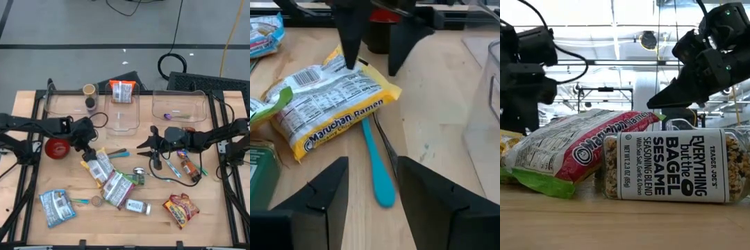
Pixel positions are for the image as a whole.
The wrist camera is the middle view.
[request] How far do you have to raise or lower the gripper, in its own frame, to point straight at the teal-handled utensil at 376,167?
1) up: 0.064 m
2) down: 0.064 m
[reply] 2
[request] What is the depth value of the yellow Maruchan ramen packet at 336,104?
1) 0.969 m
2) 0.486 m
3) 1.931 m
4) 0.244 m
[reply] 4
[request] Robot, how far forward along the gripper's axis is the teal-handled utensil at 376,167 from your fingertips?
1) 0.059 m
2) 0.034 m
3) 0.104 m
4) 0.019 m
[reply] 3
